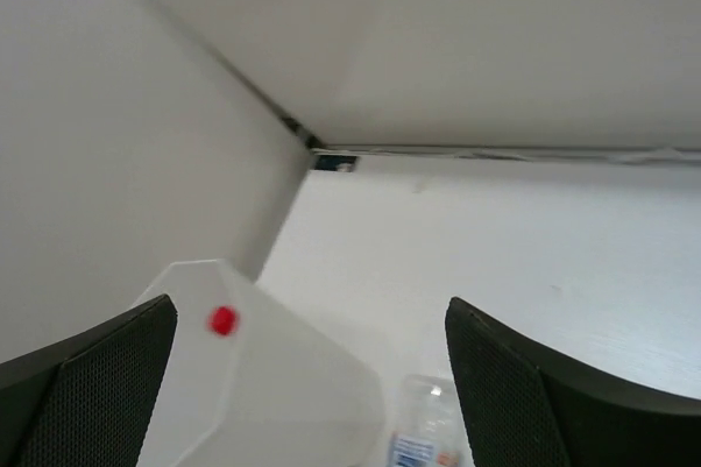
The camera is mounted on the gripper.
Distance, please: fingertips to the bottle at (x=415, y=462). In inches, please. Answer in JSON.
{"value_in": 16}
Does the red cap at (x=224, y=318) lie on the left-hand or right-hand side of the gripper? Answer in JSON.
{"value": "left"}
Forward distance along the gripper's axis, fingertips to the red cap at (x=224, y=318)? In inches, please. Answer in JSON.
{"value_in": 7}
